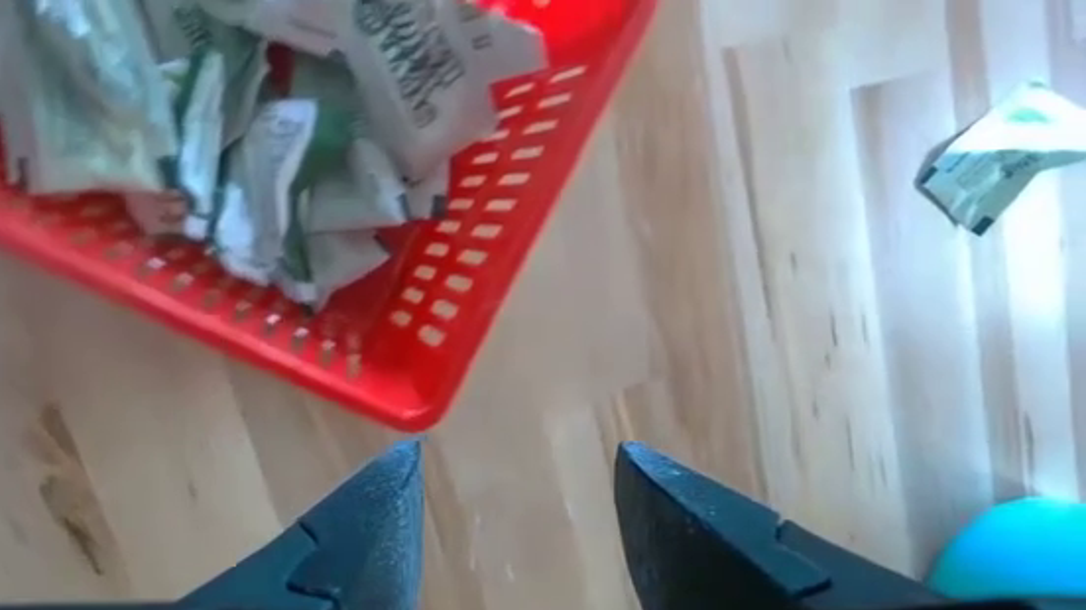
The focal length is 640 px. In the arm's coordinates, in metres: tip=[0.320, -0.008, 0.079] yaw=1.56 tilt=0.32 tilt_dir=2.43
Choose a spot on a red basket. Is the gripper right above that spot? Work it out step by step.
Red basket: at (380, 353)
Going straight down, the gripper lands at: (439, 381)
Error right in the picture ≈ -0.020 m
Error up in the picture ≈ 0.013 m
Picture right, in the arm's axes = (cos(yaw), sin(yaw)) = (cos(1.56), sin(1.56)) = (0.011, 1.000)
Picture up, in the arm's axes = (-sin(yaw), cos(yaw)) = (-1.000, 0.011)
Move = error right × picture right + error up × picture up = -0.020 × (0.011, 1.000) + 0.013 × (-1.000, 0.011) = (-0.013, -0.020) m
Target = tip + move = (0.320, -0.008) + (-0.013, -0.020) = (0.307, -0.028) m
Length of the move = √((-0.013)² + (-0.020)²) = 0.024 m
Lined up (within 0.02 m)? 0.024 ≥ 0.02, so no
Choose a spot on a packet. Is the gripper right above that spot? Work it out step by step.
Packet: at (1027, 138)
Going straight down, the gripper lands at: (439, 381)
Error right in the picture ≈ 0.222 m
Error up in the picture ≈ 0.083 m
Picture right, in the arm's axes = (cos(yaw), sin(yaw)) = (cos(1.56), sin(1.56)) = (0.011, 1.000)
Picture up, in the arm's axes = (-sin(yaw), cos(yaw)) = (-1.000, 0.011)
Move = error right × picture right + error up × picture up = 0.222 × (0.011, 1.000) + 0.083 × (-1.000, 0.011) = (-0.081, 0.223) m
Target = tip + move = (0.320, -0.008) + (-0.081, 0.223) = (0.239, 0.215) m
Length of the move = √((-0.081)² + 0.223²) = 0.237 m
Lined up (within 0.02 m)? 0.237 ≥ 0.02, so no
